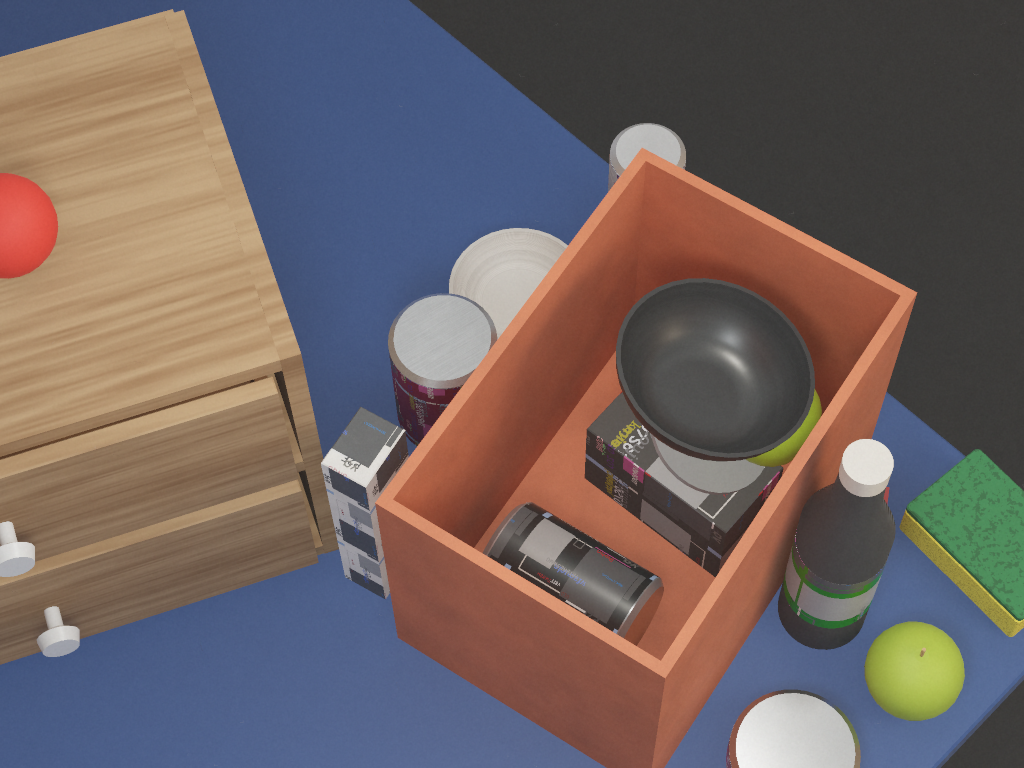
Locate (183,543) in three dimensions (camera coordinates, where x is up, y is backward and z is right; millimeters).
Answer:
(-102, -1342, -211)

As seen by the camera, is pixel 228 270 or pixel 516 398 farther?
pixel 516 398

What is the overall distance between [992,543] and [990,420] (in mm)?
874

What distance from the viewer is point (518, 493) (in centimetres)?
147.3

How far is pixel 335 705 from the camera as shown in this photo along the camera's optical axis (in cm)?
140.5

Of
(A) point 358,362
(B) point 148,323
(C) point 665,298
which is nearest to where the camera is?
(B) point 148,323

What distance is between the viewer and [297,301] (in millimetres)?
1552

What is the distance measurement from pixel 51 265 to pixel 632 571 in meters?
0.423

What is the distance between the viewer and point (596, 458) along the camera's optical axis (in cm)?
143.5

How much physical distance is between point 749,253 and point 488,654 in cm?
30.9

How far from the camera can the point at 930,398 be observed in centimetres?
227.8

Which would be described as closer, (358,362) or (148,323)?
(148,323)

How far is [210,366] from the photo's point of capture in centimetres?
120.7

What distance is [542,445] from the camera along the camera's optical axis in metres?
1.478

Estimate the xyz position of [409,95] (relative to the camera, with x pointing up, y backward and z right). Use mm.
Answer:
(226, -1639, -80)

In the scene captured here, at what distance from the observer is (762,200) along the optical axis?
7.875ft

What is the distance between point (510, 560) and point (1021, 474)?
1019 millimetres

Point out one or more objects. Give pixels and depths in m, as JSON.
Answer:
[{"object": "can", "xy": [435, 356], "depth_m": 1.404}, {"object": "box", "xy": [358, 490], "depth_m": 1.290}]
